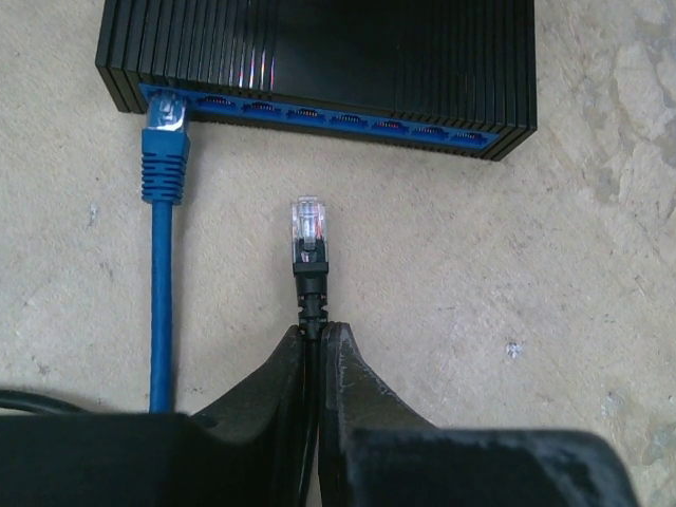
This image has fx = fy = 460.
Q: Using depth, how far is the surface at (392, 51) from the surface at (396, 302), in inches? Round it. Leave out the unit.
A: 3
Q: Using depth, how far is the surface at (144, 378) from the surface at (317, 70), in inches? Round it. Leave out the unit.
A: 4
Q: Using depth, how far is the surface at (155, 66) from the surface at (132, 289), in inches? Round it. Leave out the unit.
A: 3
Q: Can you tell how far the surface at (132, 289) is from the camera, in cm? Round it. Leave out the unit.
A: 15
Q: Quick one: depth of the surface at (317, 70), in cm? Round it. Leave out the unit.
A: 14
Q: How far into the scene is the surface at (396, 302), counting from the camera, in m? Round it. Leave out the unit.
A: 0.16
